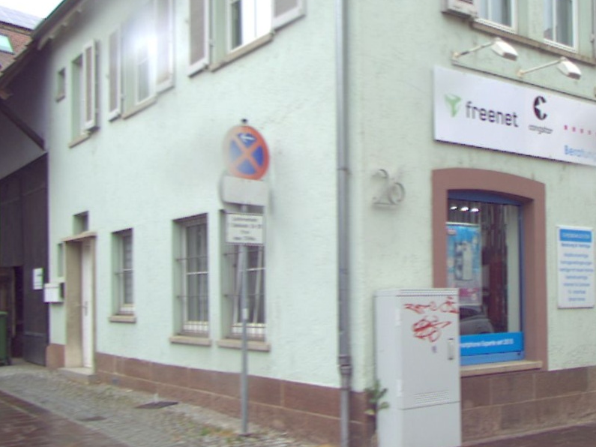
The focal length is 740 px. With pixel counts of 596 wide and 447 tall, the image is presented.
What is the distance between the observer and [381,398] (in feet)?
21.4

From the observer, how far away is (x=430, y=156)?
7.24m

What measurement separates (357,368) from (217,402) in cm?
270

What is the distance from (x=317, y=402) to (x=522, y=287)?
2.73 m

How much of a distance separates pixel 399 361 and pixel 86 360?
813 cm

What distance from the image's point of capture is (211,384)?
886 cm

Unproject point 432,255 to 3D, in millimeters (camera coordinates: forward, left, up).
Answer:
(7162, -1308, -298)

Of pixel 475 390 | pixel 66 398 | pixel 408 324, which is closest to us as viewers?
pixel 408 324

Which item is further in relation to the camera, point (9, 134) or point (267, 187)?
point (9, 134)

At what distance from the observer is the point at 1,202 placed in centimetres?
1712

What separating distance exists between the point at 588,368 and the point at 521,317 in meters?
1.06

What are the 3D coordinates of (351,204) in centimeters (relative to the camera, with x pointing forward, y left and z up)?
(683, -49, 16)

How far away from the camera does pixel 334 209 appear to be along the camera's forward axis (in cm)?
704

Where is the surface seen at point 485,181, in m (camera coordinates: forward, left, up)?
(7.64, -1.92, 0.41)

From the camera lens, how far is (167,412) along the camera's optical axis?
28.5 feet

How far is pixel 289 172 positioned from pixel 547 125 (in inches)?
115

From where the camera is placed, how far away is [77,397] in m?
10.2

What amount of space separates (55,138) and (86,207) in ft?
7.00

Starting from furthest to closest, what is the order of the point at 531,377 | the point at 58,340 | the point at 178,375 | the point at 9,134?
the point at 9,134 → the point at 58,340 → the point at 178,375 → the point at 531,377

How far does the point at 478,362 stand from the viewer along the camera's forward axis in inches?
298

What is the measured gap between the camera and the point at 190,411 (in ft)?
28.4

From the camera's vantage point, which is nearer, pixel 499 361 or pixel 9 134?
pixel 499 361
